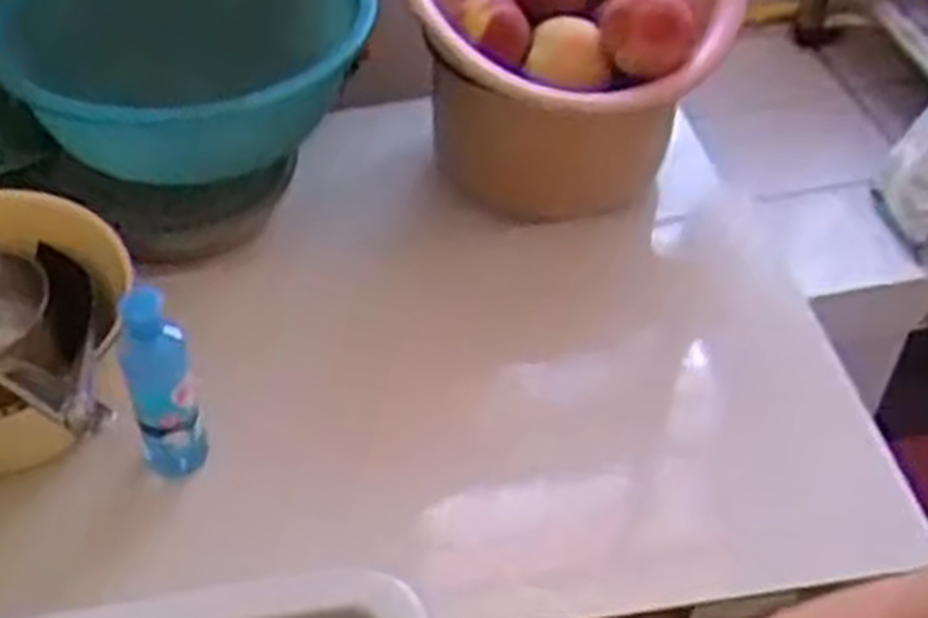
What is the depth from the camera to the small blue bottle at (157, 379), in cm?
86.4
